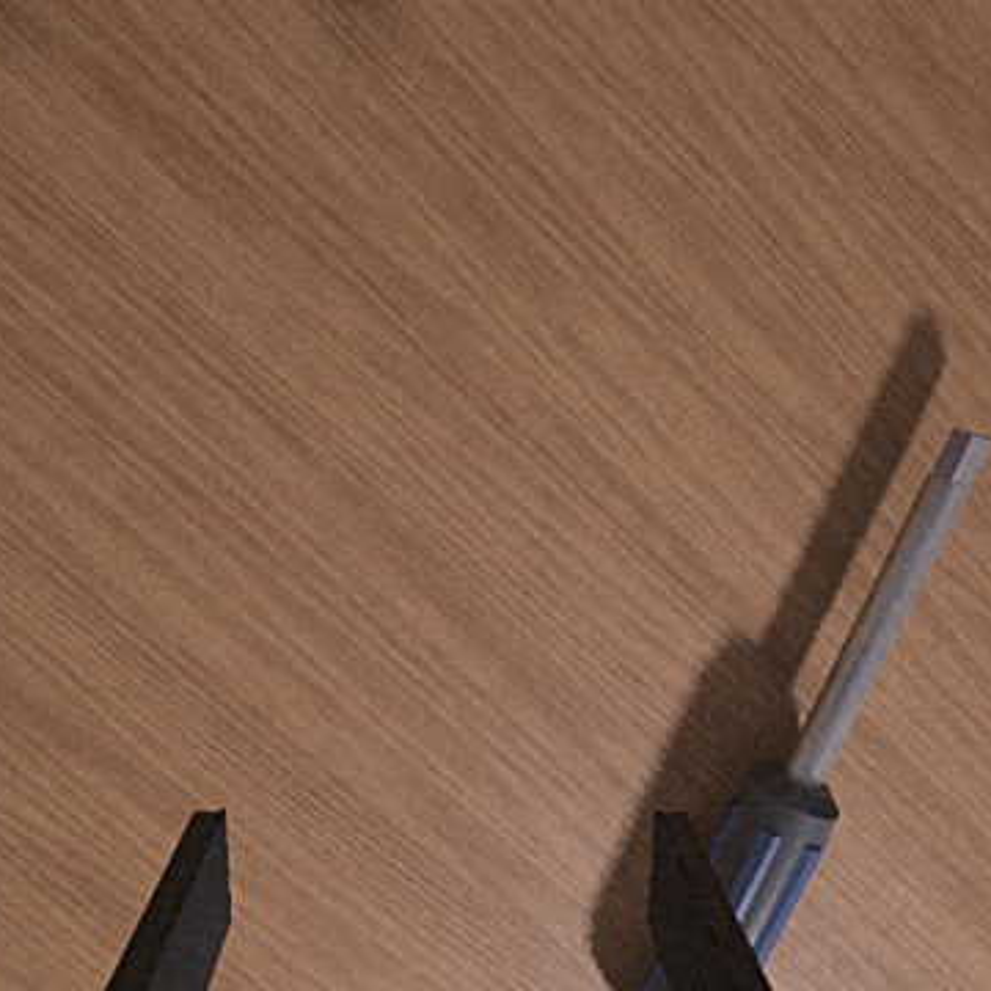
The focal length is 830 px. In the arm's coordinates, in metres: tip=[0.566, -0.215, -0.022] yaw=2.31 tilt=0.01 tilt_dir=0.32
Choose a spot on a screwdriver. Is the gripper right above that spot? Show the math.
Screwdriver: at (794, 794)
Spot straight below the gripper: (443, 644)
Gap right in the image ≈ 0.072 m
Gap up in the image ≈ -0.025 m
Image right, in the arm's axes = (cos(yaw), sin(yaw)) = (cos(2.31), sin(2.31)) = (-0.674, 0.739)
Image up, in the arm's axes = (-sin(yaw), cos(yaw)) = (-0.739, -0.674)
Move = gap right × image right + gap up × image up = 0.072 × (-0.674, 0.739) + (-0.025) × (-0.739, -0.674) = (-0.030, 0.070) m
Target = tip + move = (0.566, -0.215) + (-0.030, 0.070) = (0.536, -0.145) m
Length of the move = √((-0.030)² + 0.070²) = 0.076 m
Lined up (within 0.02 m)? 0.076 ≥ 0.02, so no
